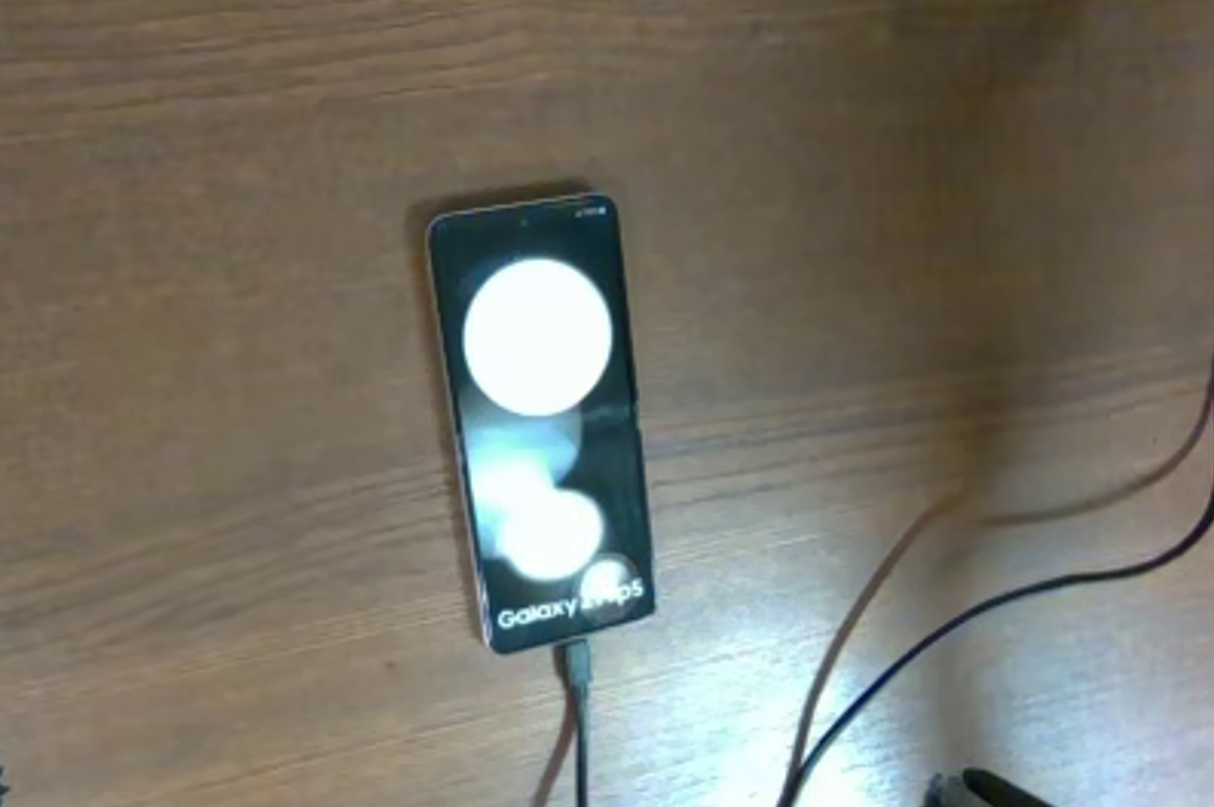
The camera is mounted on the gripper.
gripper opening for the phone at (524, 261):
6.8 cm
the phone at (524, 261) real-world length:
16.3 cm
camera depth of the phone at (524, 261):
35.3 cm
